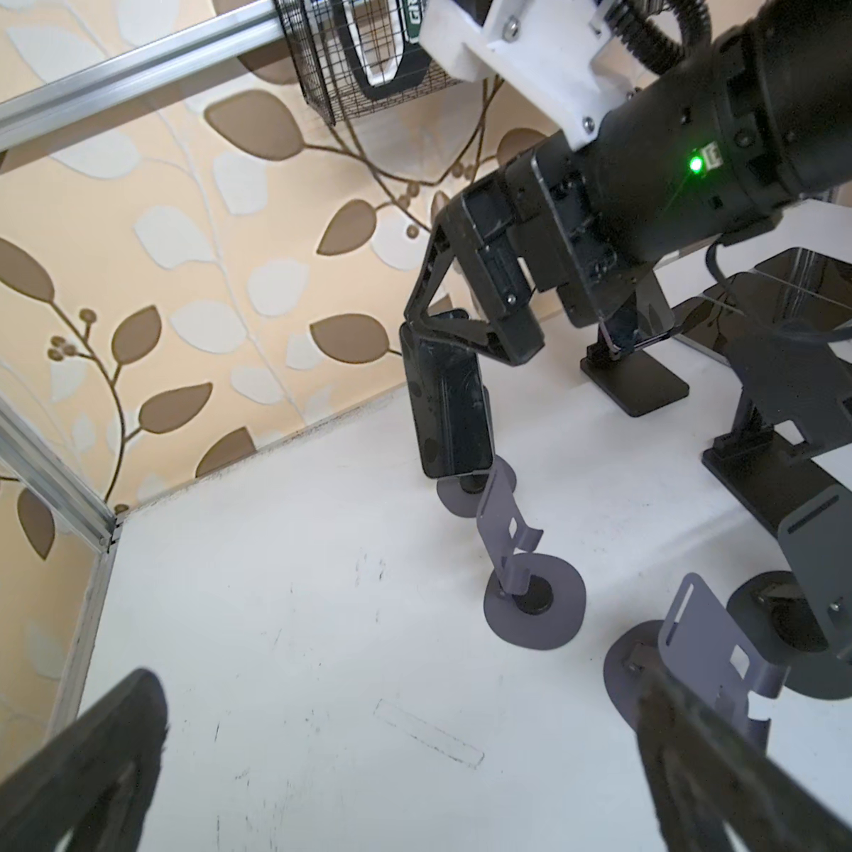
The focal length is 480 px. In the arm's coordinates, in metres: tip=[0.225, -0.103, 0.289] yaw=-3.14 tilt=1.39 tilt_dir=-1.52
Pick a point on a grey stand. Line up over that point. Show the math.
Grey stand: at (542, 610)
Where the gripper would land: below the image
Gap right in the image ≈ 0.048 m
Gap up in the image ≈ 0.178 m
Image right, in the arm's axes = (cos(yaw), sin(yaw)) = (cos(-3.14), sin(-3.14)) = (-1.000, -0.002)
Image up, in the arm's axes = (-sin(yaw), cos(yaw)) = (0.002, -1.000)
Move = gap right × image right + gap up × image up = 0.048 × (-1.000, -0.002) + 0.178 × (0.002, -1.000) = (-0.048, -0.178) m
Goal = tip + move = (0.225, -0.103) + (-0.048, -0.178) = (0.177, -0.281) m
Length of the move = √((-0.048)² + (-0.178)²) = 0.184 m
Lined up before moving (within 0.02 m)? 0.184 ≥ 0.02, so no
